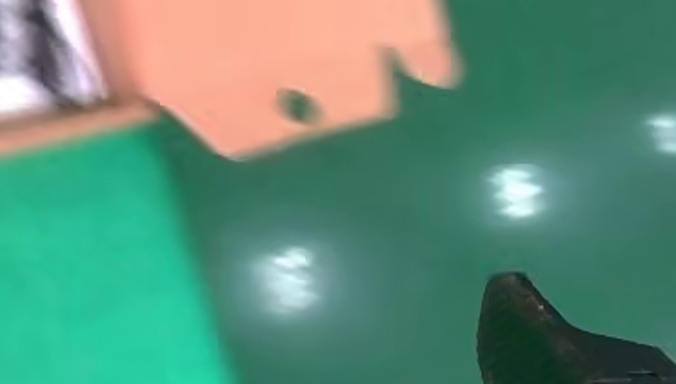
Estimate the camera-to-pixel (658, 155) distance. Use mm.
824

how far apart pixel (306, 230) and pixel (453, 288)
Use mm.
151

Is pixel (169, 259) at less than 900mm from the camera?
Yes.

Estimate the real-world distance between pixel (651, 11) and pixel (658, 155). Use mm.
141

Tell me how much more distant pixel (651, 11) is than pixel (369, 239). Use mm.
247

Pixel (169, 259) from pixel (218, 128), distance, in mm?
93

